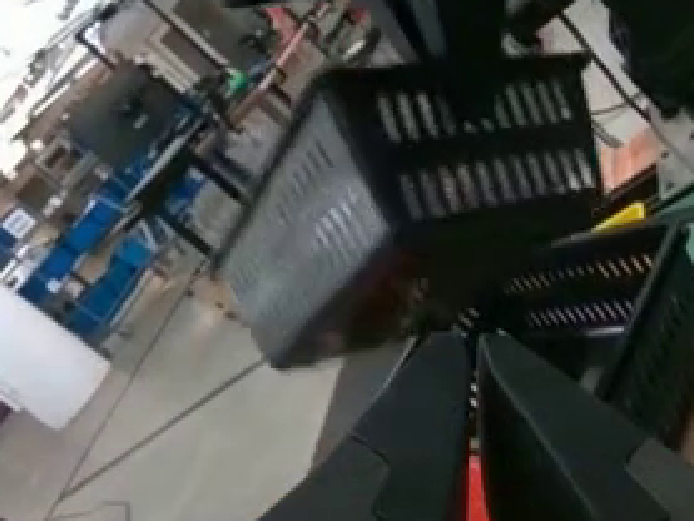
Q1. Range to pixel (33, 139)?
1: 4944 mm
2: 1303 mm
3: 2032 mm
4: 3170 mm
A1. 1

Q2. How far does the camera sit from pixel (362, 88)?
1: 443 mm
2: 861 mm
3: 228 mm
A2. 3

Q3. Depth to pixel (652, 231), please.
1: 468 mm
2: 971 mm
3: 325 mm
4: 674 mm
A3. 3

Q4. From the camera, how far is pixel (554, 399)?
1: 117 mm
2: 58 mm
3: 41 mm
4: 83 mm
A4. 4

